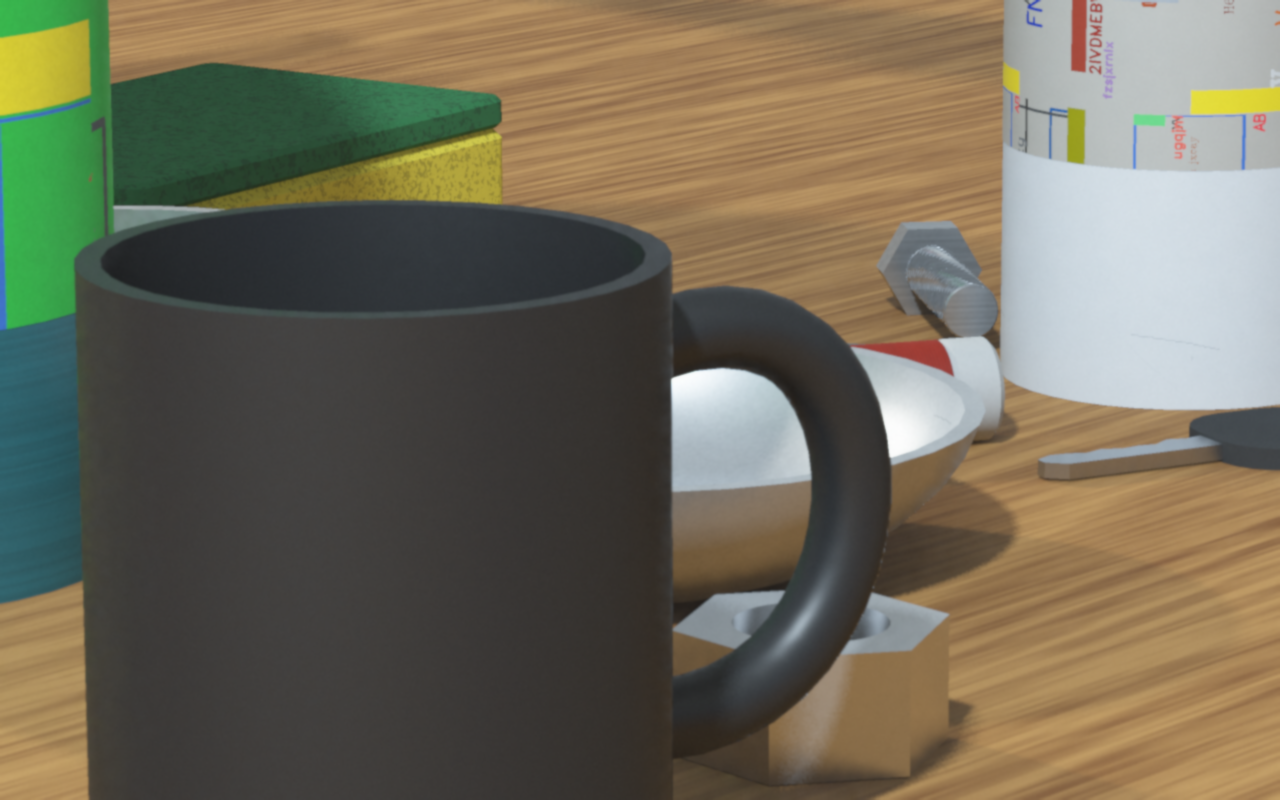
Prompt: Out of the bolt at x=938, y=277 and the mug at x=428, y=505, which is closer in?
Response: the mug

Prompt: If I'm looking through this camera, how far away is the spot at x=485, y=701?
Response: 0.604 metres

Prompt: Taking depth into account, what's the distance between the bolt at x=938, y=277 and the mug at x=428, y=505?
Response: 0.365 metres

Prompt: camera to the spot at x=145, y=713 distance pls
Response: 0.613 metres

Prompt: At what distance from the camera does the spot at x=685, y=525 appear?
Response: 0.754 metres

Prompt: how far away is the spot at x=1257, y=498 from the camera in this shot
Response: 0.844 metres

